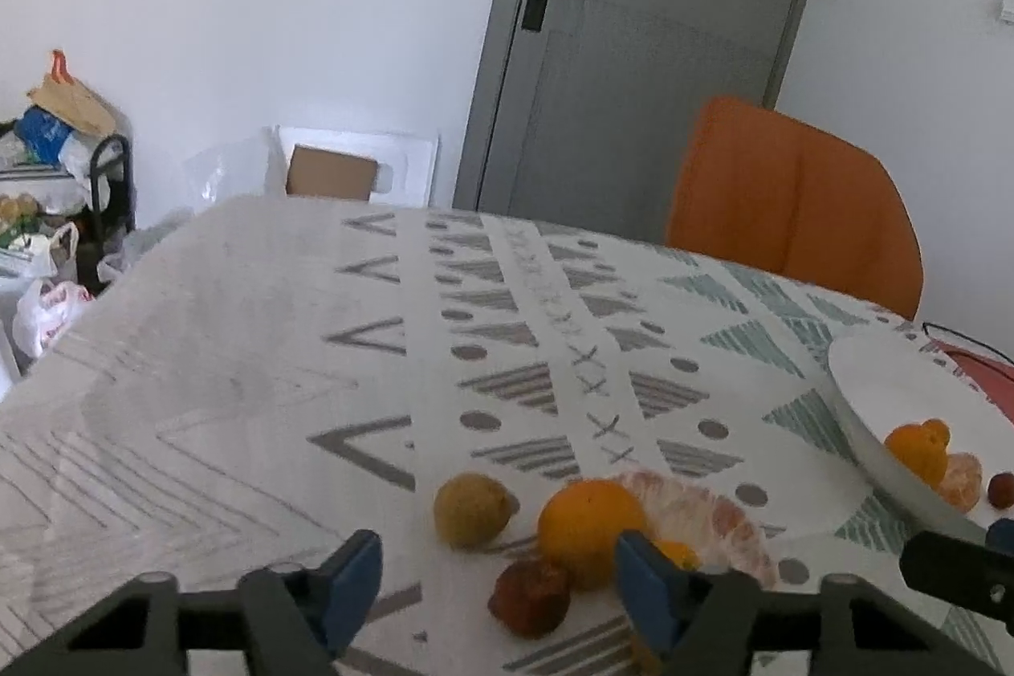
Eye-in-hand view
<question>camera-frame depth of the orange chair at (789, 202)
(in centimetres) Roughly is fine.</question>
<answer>77 cm</answer>
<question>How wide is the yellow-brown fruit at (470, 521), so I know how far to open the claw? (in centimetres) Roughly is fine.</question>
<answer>3 cm</answer>
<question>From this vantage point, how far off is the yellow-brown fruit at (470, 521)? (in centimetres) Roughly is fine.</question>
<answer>20 cm</answer>
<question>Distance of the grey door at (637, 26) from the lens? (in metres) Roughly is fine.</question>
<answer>1.39 m</answer>
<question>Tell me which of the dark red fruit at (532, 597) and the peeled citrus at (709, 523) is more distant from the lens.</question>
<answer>the peeled citrus</answer>
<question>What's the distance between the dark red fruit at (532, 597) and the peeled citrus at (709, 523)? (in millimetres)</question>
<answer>85 mm</answer>
